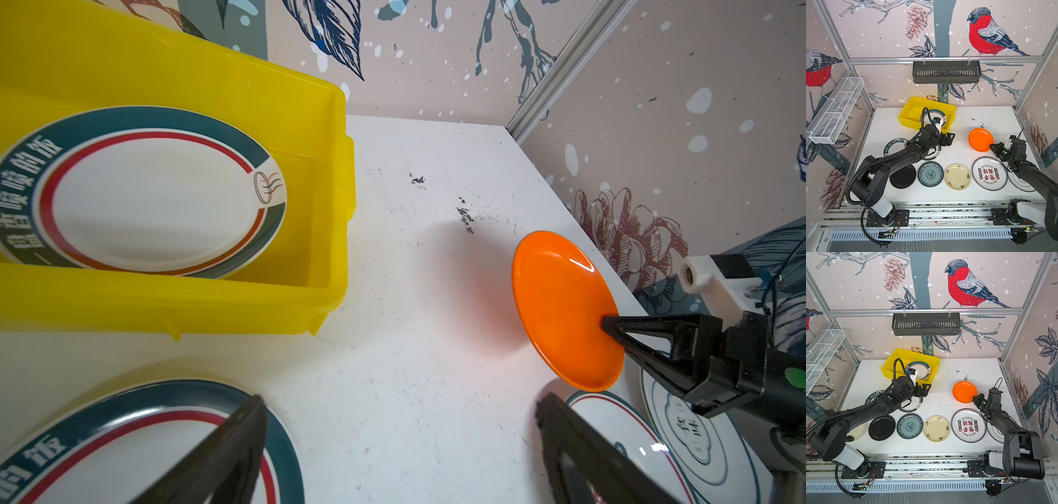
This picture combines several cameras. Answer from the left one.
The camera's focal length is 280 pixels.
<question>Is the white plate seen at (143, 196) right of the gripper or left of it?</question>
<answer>left</answer>
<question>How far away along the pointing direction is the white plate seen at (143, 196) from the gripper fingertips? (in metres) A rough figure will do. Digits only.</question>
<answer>0.18</answer>
